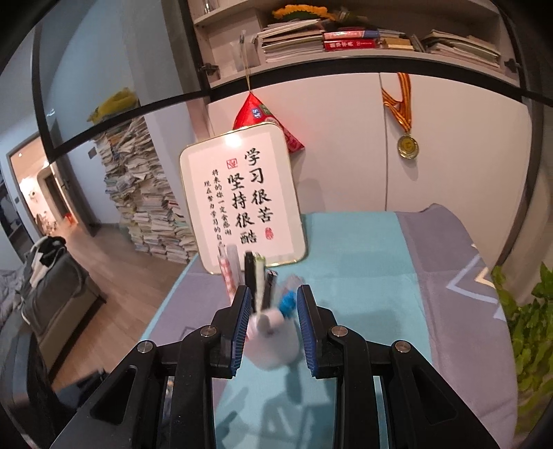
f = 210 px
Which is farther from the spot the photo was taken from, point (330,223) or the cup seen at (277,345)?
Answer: That's point (330,223).
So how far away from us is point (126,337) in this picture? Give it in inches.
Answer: Depth: 34.7 inches.
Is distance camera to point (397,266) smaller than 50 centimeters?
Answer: Yes
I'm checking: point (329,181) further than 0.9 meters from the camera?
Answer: No
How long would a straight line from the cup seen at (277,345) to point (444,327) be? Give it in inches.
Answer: I'd say 8.8 inches.
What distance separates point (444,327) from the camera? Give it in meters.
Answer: Point (444,327) sits about 0.196 meters away.
